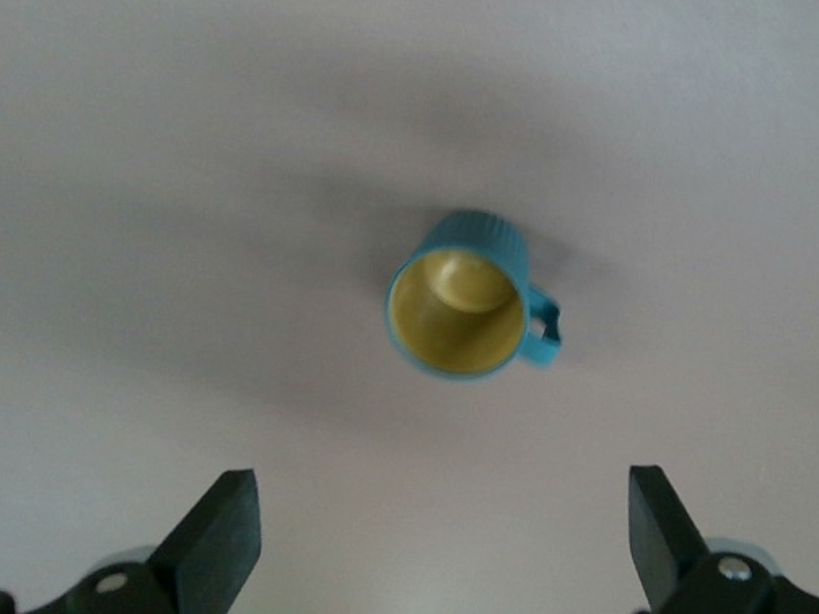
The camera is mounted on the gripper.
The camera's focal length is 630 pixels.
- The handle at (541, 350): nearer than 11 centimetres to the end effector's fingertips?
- no
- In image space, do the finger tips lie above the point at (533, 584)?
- yes
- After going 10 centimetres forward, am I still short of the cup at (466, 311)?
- yes
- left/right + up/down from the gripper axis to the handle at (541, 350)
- right: 4.6 centimetres; down: 2.7 centimetres
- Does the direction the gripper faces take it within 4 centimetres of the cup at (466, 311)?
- yes
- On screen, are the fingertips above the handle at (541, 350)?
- no
